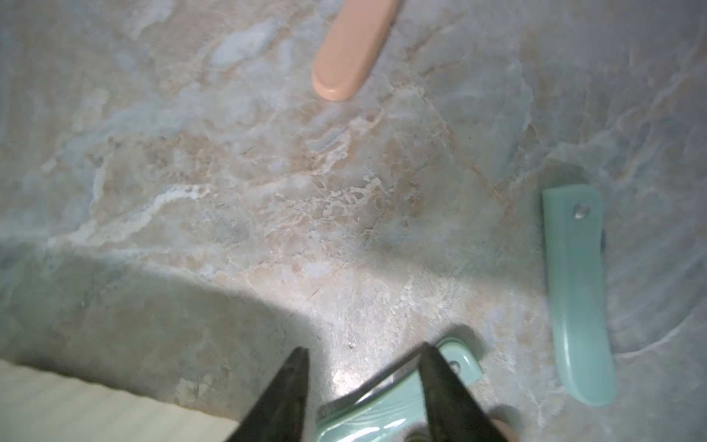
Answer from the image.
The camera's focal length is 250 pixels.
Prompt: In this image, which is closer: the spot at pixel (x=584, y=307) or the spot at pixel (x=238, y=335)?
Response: It's the spot at pixel (x=584, y=307).

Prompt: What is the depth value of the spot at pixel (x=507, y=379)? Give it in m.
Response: Close to 0.131 m.

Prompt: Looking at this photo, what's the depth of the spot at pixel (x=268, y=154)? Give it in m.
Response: That's 0.127 m.

